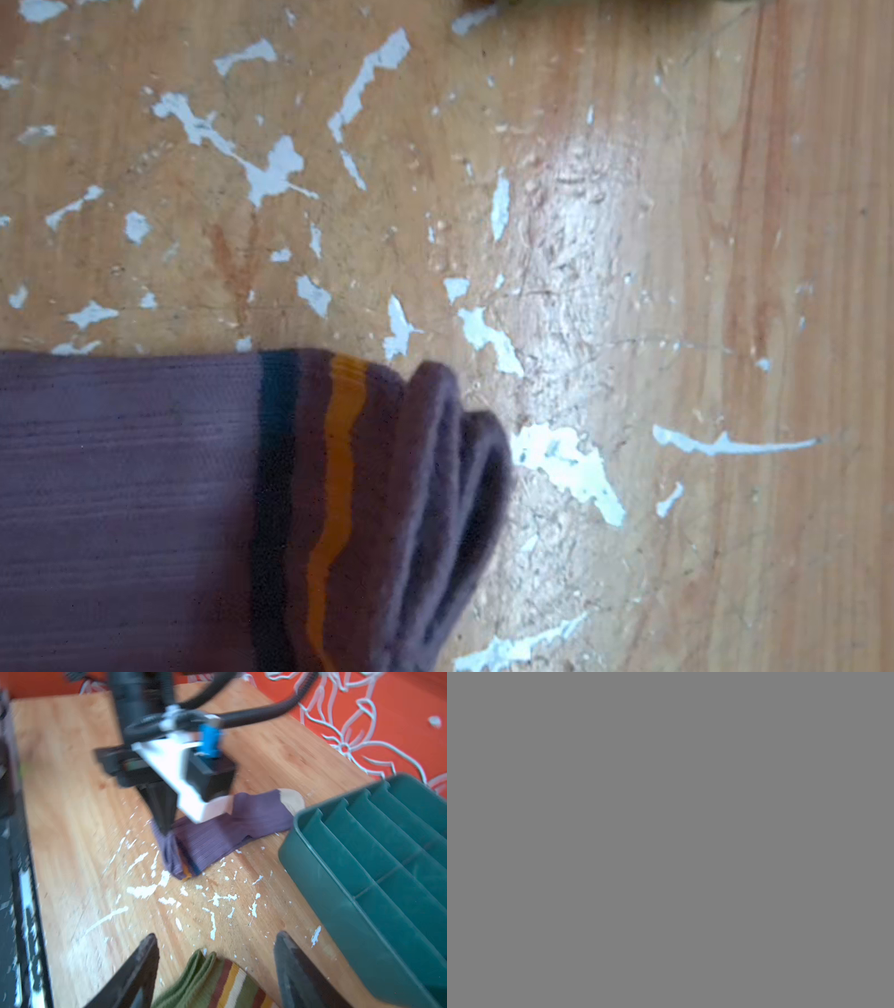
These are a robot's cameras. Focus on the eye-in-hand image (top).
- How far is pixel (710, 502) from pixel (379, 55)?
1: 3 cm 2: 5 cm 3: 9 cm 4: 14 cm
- 4: 14 cm
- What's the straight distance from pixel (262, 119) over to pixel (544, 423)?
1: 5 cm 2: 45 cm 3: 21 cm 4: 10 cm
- 4: 10 cm
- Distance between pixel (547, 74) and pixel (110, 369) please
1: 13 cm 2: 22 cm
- 1: 13 cm
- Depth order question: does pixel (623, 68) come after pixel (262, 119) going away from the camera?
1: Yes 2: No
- 1: Yes
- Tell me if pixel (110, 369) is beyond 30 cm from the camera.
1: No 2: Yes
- 1: No
